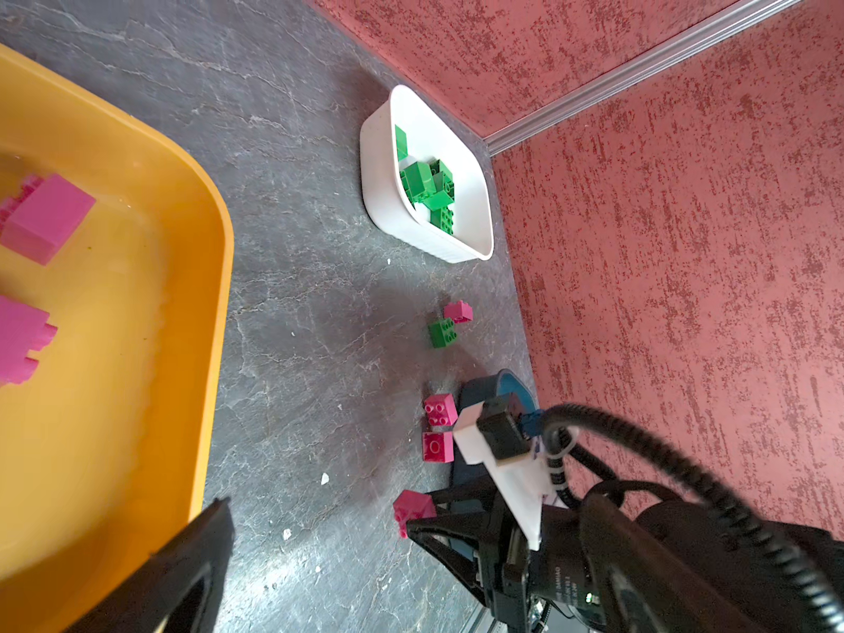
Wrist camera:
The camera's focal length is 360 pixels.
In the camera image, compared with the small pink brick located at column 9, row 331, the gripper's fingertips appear lower.
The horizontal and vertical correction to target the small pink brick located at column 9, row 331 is 17.1 cm left and 1.3 cm up.
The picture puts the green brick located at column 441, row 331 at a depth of 48.2 cm.
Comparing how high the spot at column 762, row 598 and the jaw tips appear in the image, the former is lower.
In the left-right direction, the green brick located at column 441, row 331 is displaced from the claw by 5.1 cm right.
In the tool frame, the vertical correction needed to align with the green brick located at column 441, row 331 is 14.8 cm down.
